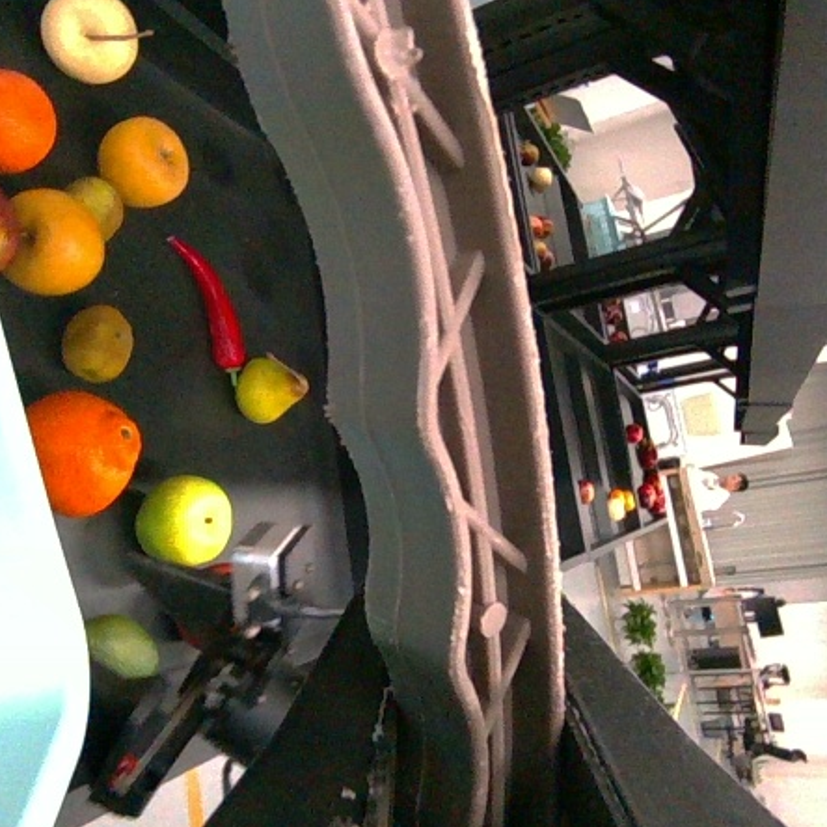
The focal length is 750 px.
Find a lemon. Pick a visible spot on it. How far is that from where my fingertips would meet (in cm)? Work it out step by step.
Where the fingertips would meet: at (445, 570), depth: about 10.2 cm
Lemon: at (97, 336), depth: about 60.3 cm
Forward = object depth - fingertip depth = 60.3 - 10.2 = 50.1 cm
Right of the fingertips: about -23.9 cm
Down from the fingertips: about -8.5 cm
Total distance = sqrt(forward^2 + right^2 + down^2) = sqrt(50.1^2 + (-23.9)^2 + (-8.5)^2) = 56.2 cm
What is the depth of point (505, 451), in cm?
6.8
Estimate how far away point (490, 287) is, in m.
0.067
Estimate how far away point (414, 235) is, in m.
0.061
